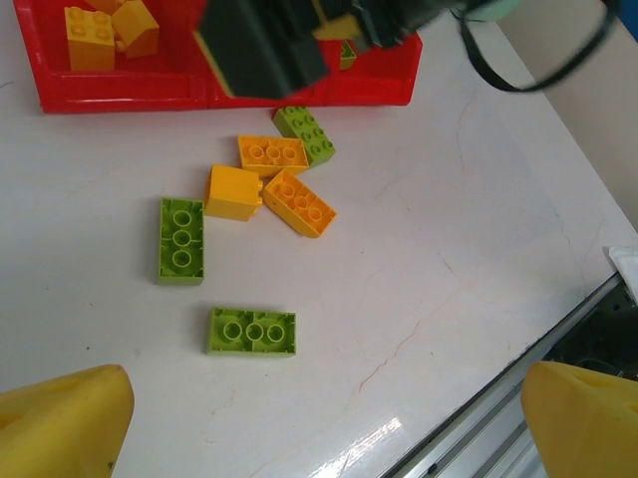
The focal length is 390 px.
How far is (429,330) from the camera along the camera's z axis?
0.380 m

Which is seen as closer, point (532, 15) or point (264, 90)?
point (264, 90)

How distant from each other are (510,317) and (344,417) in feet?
0.780

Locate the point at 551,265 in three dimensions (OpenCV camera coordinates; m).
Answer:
(0.302, 0.035, 0.505)

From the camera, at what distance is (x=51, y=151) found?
0.291m

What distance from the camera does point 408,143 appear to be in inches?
18.57

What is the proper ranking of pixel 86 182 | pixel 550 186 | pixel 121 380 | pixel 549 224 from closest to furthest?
1. pixel 121 380
2. pixel 86 182
3. pixel 549 224
4. pixel 550 186

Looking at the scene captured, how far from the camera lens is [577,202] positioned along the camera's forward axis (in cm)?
59.4

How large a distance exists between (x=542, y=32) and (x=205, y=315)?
0.780 metres

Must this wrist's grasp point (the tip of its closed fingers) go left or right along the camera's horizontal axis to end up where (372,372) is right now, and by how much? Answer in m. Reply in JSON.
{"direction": "right", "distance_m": 0.044}

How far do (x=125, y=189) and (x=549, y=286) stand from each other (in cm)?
48.7

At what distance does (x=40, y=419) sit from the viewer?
6.7 centimetres

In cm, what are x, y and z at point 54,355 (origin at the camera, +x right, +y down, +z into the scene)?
(-16.7, 7.4, 24.5)

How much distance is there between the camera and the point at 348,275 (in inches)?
14.30

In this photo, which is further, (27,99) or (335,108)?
(335,108)

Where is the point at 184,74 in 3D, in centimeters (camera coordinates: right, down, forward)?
(-10.9, -13.3, 31.5)

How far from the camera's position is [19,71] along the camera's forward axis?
0.304m

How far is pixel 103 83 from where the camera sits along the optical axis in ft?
0.937

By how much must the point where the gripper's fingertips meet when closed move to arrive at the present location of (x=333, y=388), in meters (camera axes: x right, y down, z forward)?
(0.010, 0.087, 0.222)

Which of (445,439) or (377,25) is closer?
(377,25)

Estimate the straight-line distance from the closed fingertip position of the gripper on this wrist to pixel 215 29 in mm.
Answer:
162

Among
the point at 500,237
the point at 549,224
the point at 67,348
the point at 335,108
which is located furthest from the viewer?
the point at 549,224

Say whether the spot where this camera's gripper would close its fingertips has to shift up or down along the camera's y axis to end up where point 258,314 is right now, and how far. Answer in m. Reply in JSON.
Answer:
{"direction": "down", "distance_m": 0.022}

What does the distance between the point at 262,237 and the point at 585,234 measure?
19.55 inches

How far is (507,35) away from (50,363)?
883 mm

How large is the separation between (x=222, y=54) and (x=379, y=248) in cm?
25.1

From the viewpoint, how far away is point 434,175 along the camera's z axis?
469mm
